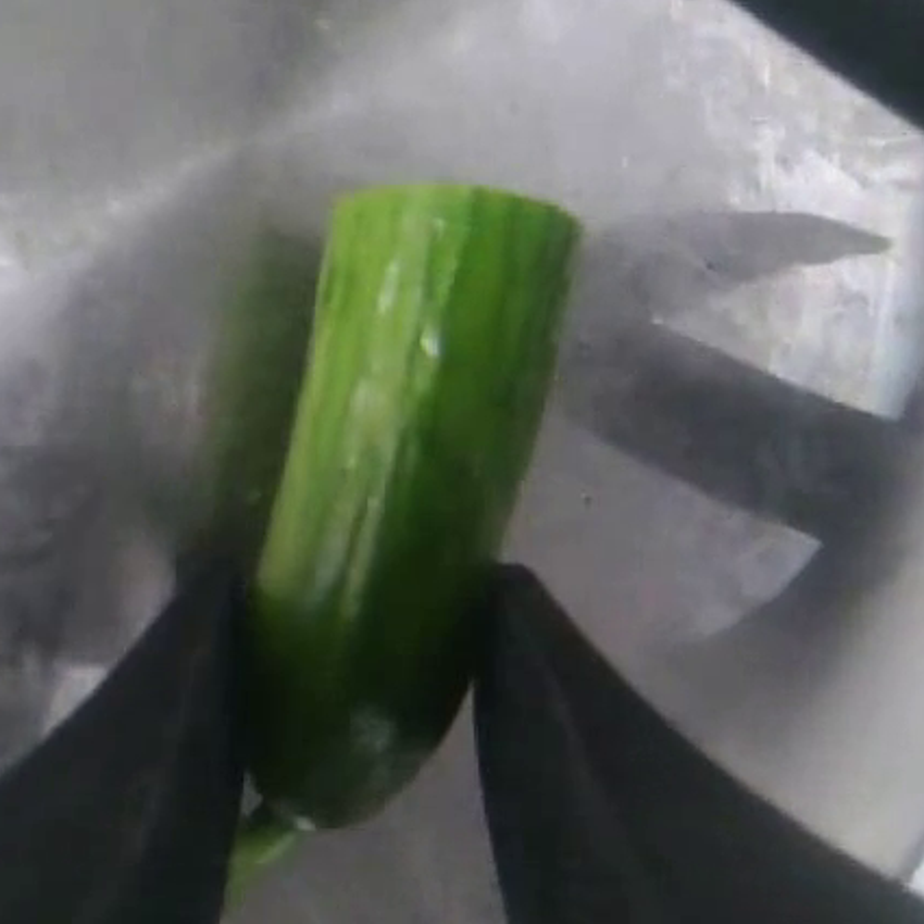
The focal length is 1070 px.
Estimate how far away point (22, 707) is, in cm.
11.7
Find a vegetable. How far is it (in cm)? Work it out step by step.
Pixel: (405, 498)
Edge pixels: (326, 827), (466, 186)
Apparent size = √((466 − 326)² + (827 − 186)²) = 656 px
Physical size ≈ 6.4 cm
Depth = focal length × physical size / apparent size = 1070 × 6.4 / 656 = 10.4 cm
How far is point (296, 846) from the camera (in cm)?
12.7
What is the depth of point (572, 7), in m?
0.145
